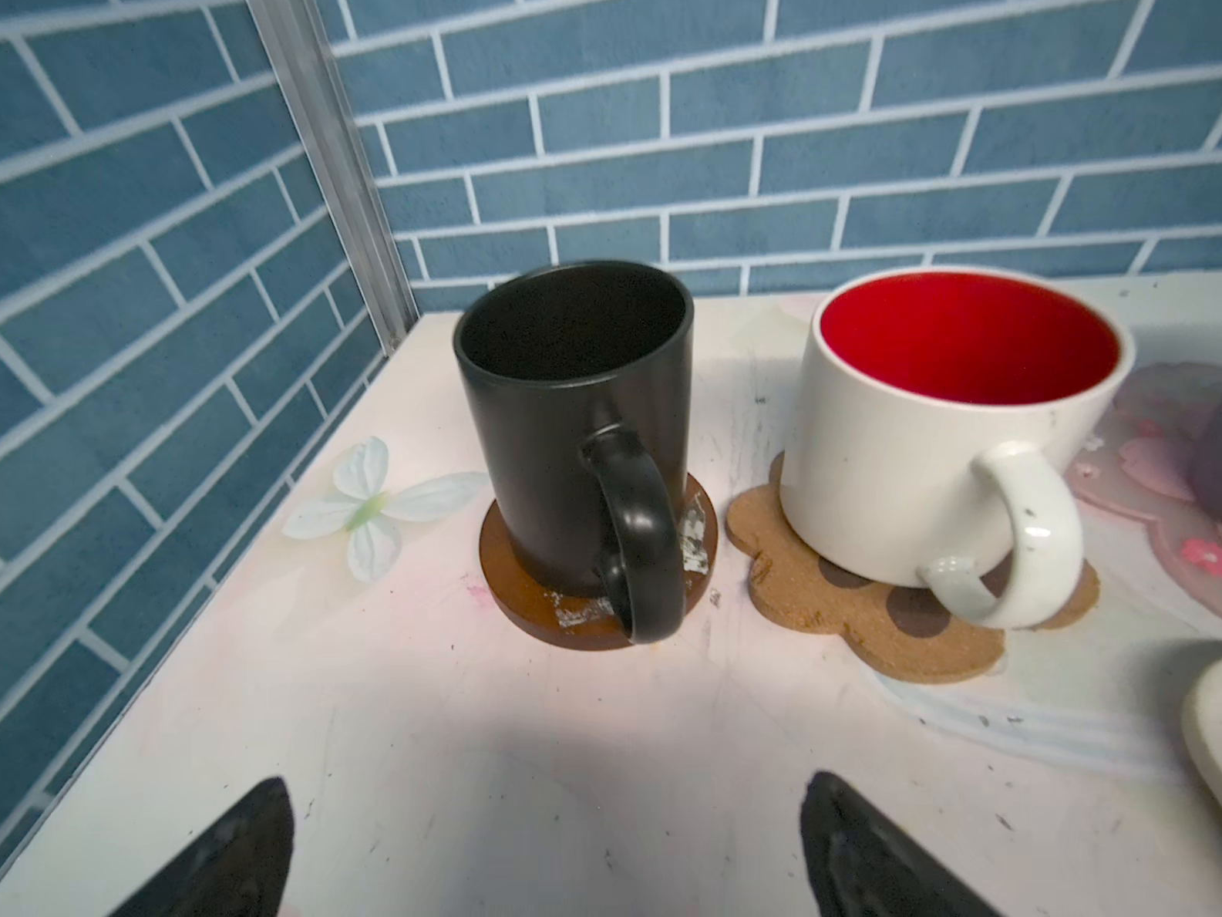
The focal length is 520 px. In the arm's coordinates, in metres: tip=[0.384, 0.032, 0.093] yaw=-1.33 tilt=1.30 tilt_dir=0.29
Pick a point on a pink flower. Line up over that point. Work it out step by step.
Pink flower: at (1142, 487)
Going straight down, the gripper lands at: (581, 911)
Gap right in the picture ≈ 0.248 m
Gap up in the picture ≈ 0.129 m
Picture right, in the arm's axes = (cos(yaw), sin(yaw)) = (cos(-1.33), sin(-1.33)) = (0.238, -0.971)
Picture up, in the arm's axes = (-sin(yaw), cos(yaw)) = (0.971, 0.238)
Move = gap right × picture right + gap up × picture up = 0.248 × (0.238, -0.971) + 0.129 × (0.971, 0.238) = (0.184, -0.210) m
Goal = tip + move = (0.384, 0.032) + (0.184, -0.210) = (0.568, -0.178) m
Length of the move = √(0.184² + (-0.210)²) = 0.279 m
Lined up before the move (within 0.02 m)? 0.279 ≥ 0.02, so no
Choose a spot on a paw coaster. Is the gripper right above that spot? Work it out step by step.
Paw coaster: at (865, 625)
Going straight down, the gripper lands at: (581, 911)
Gap right in the picture ≈ 0.111 m
Gap up in the picture ≈ 0.075 m
Picture right, in the arm's axes = (cos(yaw), sin(yaw)) = (cos(-1.33), sin(-1.33)) = (0.238, -0.971)
Picture up, in the arm's axes = (-sin(yaw), cos(yaw)) = (0.971, 0.238)
Move = gap right × picture right + gap up × picture up = 0.111 × (0.238, -0.971) + 0.075 × (0.971, 0.238) = (0.099, -0.090) m
Goal = tip + move = (0.384, 0.032) + (0.099, -0.090) = (0.483, -0.058) m
Length of the move = √(0.099² + (-0.090)²) = 0.134 m
Lined up (within 0.02 m)? 0.134 ≥ 0.02, so no
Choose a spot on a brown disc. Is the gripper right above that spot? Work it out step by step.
Brown disc: at (526, 591)
Going straight down, the gripper lands at: (581, 911)
Gap right in the picture ≈ -0.016 m
Gap up in the picture ≈ 0.102 m
Picture right, in the arm's axes = (cos(yaw), sin(yaw)) = (cos(-1.33), sin(-1.33)) = (0.238, -0.971)
Picture up, in the arm's axes = (-sin(yaw), cos(yaw)) = (0.971, 0.238)
Move = gap right × picture right + gap up × picture up = -0.016 × (0.238, -0.971) + 0.102 × (0.971, 0.238) = (0.095, 0.040) m
Goal = tip + move = (0.384, 0.032) + (0.095, 0.040) = (0.479, 0.072) m
Length of the move = √(0.095² + 0.040²) = 0.103 m
Lined up (within 0.02 m)? 0.103 ≥ 0.02, so no
